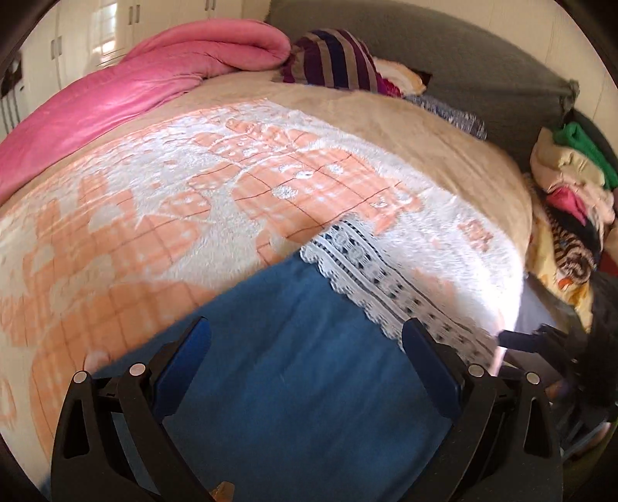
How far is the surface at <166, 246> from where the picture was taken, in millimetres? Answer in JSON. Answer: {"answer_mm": 211}
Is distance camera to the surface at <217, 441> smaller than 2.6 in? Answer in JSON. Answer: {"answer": false}
